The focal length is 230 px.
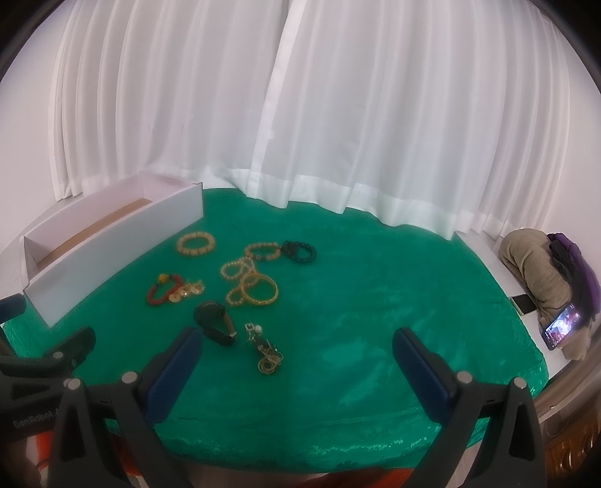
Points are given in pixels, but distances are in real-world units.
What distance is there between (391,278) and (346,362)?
9.33 inches

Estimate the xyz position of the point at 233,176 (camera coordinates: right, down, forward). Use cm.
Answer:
(-20.8, -27.0, 70.0)

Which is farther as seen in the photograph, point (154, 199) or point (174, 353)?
point (154, 199)

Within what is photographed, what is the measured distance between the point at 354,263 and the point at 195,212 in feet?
1.350

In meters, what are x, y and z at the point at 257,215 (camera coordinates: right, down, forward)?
(-0.109, -0.121, 0.625)

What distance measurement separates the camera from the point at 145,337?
279 mm

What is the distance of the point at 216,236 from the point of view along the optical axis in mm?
521

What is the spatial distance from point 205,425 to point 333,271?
362mm

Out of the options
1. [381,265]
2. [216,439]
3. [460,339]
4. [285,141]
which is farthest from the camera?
[285,141]

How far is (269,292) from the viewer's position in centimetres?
39.6

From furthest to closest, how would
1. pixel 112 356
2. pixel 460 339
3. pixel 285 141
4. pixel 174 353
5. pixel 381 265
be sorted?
pixel 285 141
pixel 381 265
pixel 460 339
pixel 112 356
pixel 174 353

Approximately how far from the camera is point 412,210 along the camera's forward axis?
0.663 m

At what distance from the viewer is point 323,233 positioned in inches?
23.02

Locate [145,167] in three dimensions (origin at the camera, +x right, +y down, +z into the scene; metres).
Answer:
(-0.548, -0.332, 0.654)

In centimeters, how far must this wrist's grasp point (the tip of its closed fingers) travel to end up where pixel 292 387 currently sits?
18.2

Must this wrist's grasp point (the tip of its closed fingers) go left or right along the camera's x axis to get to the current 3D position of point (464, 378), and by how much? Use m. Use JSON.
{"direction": "right", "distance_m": 0.059}

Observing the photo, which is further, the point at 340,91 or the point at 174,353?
the point at 340,91

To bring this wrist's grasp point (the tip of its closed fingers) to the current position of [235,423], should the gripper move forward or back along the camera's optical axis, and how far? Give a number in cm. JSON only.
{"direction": "forward", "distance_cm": 7.9}

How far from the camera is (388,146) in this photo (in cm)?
59.8

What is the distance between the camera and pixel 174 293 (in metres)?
0.356

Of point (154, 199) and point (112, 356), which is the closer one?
point (112, 356)

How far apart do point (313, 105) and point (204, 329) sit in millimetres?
603

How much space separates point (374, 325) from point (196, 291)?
1.007 ft

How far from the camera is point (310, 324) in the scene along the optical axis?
35.1cm

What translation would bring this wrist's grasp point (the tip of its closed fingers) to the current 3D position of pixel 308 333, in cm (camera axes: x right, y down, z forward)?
(1.6, 7.7, 20.5)

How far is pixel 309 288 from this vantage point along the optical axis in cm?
41.6

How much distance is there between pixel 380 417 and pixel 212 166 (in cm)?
79.7
